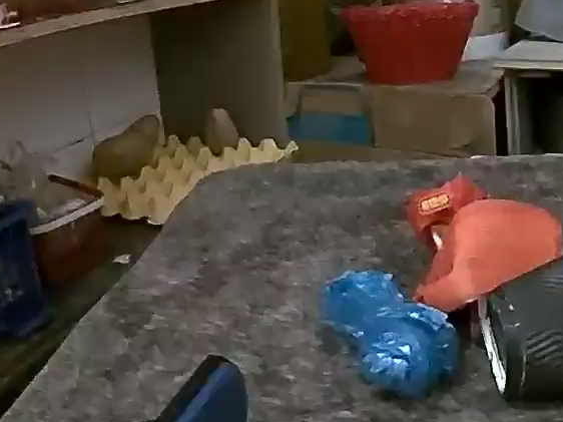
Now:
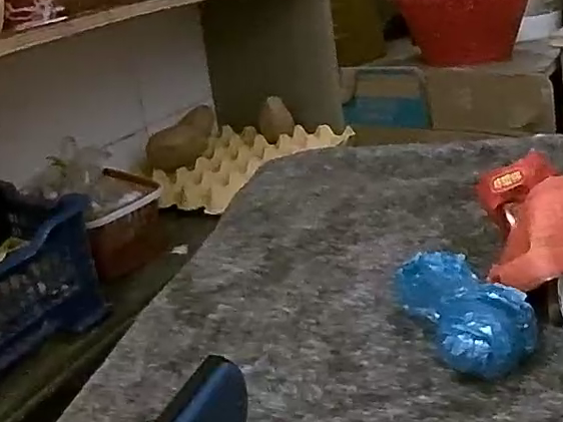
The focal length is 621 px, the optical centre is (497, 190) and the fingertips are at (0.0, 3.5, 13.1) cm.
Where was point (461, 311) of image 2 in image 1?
[382, 330]
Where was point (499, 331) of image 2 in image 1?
[417, 350]
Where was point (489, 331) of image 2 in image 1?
[407, 350]
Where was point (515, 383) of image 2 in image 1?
[434, 401]
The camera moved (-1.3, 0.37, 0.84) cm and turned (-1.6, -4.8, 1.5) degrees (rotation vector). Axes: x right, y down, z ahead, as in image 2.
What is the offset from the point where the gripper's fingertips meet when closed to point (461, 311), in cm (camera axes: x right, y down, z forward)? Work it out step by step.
In image 1: (382, 330)
Lens distortion: too large to triangulate
Estimated depth ≈ 30.6 cm
Right of the camera = (x - centre x) · depth / focal length = (461 - 497) · 30.6 / 621 = -1.8 cm
Down from the camera = (y - centre y) · depth / focal length = (311 - 190) · 30.6 / 621 = 6.0 cm
From the fingertips = (right, down, depth) - fingertips = (-1.8, 6.0, 30.6) - (0.0, 3.5, 13.1) = (-1.8, 2.5, 17.5) cm
If I closed now, would that point be between the fingertips? no
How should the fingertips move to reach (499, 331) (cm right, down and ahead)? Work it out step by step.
In image 1: (417, 350)
Lens distortion: too large to triangulate
Estimated depth ≈ 29.3 cm
Right of the camera = (x - centre x) · depth / focal length = (499 - 497) · 29.3 / 621 = 0.1 cm
Down from the camera = (y - centre y) · depth / focal length = (331 - 190) · 29.3 / 621 = 6.7 cm
From the fingertips = (right, down, depth) - fingertips = (0.1, 6.7, 29.3) - (0.0, 3.5, 13.1) = (0.1, 3.2, 16.2) cm
If I closed now, would that point be between the fingertips? no
